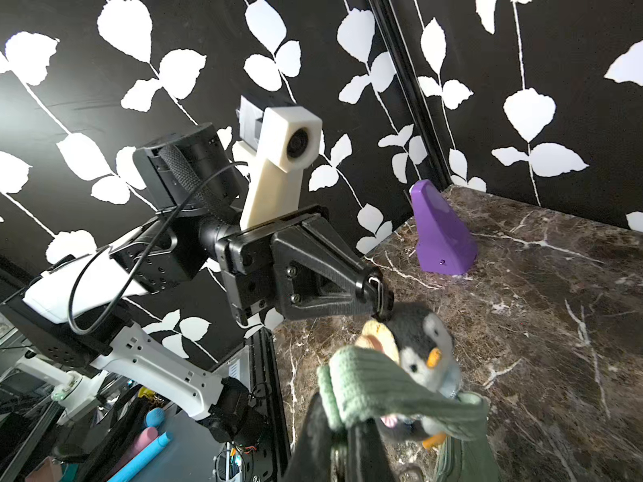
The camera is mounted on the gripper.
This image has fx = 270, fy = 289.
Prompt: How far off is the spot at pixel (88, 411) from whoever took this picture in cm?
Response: 109

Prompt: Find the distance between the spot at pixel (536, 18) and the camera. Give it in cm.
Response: 40

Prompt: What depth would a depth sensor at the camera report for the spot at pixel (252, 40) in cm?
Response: 63

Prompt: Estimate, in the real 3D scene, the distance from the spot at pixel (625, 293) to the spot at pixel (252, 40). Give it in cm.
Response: 82

